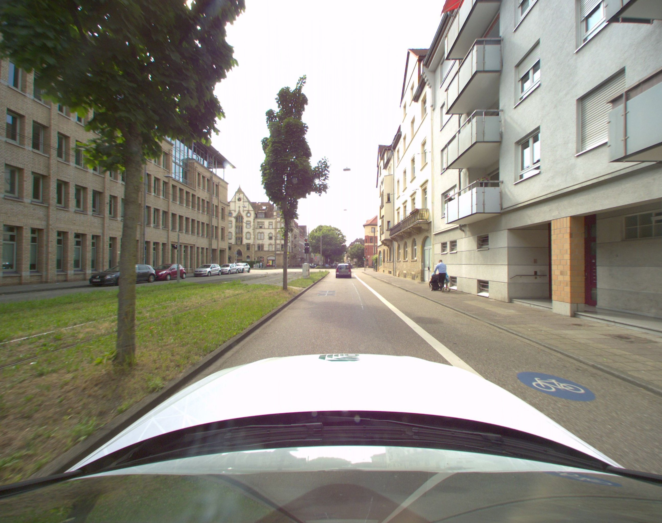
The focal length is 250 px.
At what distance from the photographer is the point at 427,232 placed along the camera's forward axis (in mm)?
18596

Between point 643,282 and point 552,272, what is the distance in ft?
5.83

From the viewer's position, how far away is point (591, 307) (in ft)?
25.4

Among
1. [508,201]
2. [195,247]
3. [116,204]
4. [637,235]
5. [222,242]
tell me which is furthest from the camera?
[222,242]

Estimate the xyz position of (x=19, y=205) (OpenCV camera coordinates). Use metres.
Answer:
(-19.23, -3.29, 15.04)

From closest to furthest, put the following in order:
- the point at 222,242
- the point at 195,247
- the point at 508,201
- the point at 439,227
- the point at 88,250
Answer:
the point at 508,201 → the point at 439,227 → the point at 88,250 → the point at 195,247 → the point at 222,242

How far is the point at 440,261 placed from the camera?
13495 millimetres

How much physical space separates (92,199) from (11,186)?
4184 mm

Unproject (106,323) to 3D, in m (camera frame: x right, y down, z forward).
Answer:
(-5.61, 1.53, 6.06)

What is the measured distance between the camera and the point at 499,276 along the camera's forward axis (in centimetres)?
1009

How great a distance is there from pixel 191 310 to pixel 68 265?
17849 millimetres

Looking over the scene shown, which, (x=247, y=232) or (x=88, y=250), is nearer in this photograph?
(x=88, y=250)

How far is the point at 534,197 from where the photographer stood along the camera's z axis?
324 inches

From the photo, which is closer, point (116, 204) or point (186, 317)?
point (186, 317)

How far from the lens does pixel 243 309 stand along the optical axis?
779cm

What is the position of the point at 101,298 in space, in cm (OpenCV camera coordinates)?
(-983, 160, 1039)

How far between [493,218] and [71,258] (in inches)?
1062

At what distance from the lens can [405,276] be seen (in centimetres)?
2503

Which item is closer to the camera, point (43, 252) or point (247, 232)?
point (43, 252)

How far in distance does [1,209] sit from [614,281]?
28.4m

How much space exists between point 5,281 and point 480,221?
26.4 metres

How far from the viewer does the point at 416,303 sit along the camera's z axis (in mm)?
9799

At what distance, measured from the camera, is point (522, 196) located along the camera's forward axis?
879 cm
